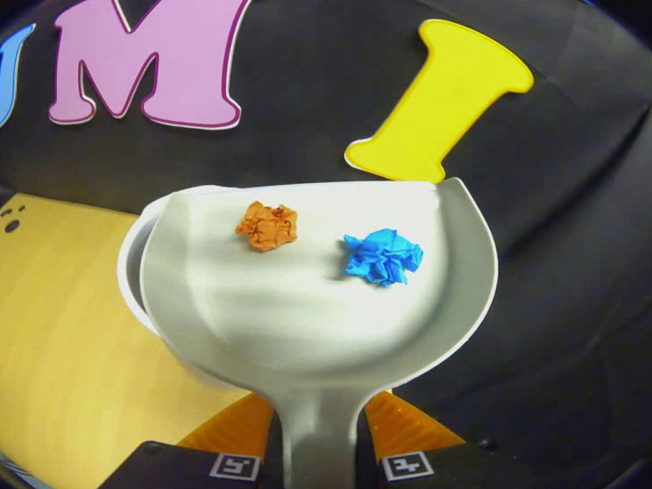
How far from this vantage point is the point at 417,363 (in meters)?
0.114

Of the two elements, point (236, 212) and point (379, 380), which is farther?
point (236, 212)

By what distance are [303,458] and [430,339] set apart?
88mm

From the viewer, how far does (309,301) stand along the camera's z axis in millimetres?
153

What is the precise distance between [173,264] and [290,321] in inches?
3.14

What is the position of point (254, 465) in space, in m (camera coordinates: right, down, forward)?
(-0.020, 0.072, 0.056)

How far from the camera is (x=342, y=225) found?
174mm

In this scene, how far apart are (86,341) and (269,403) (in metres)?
0.341

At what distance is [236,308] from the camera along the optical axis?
0.152m

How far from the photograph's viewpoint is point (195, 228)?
0.176 metres

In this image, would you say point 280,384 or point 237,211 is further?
point 237,211

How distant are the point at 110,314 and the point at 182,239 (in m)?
0.267

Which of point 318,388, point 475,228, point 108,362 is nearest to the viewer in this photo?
point 318,388

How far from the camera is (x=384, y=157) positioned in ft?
0.762

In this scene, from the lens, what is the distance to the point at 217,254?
16.9 cm

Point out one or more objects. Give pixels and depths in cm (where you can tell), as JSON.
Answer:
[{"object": "blue wad", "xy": [382, 256], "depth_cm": 15.7}, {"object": "orange wad", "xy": [267, 225], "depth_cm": 17.1}, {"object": "dustpan", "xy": [316, 316], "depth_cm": 14.9}, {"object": "garbage bin", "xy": [131, 262]}]

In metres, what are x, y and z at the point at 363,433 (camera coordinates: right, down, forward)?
(0.014, 0.077, 0.080)

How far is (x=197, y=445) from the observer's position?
6.6 cm
